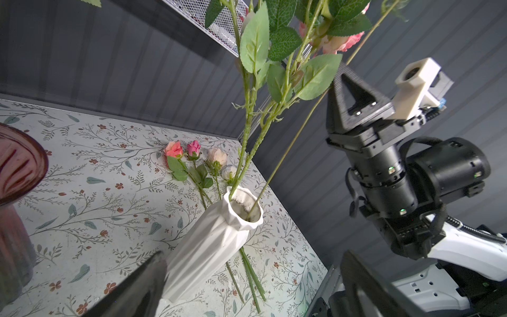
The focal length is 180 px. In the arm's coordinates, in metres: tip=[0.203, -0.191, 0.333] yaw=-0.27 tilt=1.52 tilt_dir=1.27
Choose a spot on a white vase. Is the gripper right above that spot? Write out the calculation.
White vase: pixel (219, 236)
Going straight down, the gripper lands: below the image
Gap right in the image ≈ 0.034 m
Gap up in the image ≈ 0.110 m
Image right, in the arm's axes = (cos(yaw), sin(yaw)) = (cos(-0.27), sin(-0.27)) = (0.964, -0.267)
Image up, in the arm's axes = (-sin(yaw), cos(yaw)) = (0.267, 0.964)
Move = gap right × image right + gap up × image up = 0.034 × (0.964, -0.267) + 0.110 × (0.267, 0.964) = (0.062, 0.097) m
Goal = tip + move = (0.203, -0.191) + (0.062, 0.097) = (0.265, -0.094) m
Length of the move = √(0.062² + 0.097²) = 0.115 m
Lined up (within 0.02 m)? 0.115 ≥ 0.02, so no
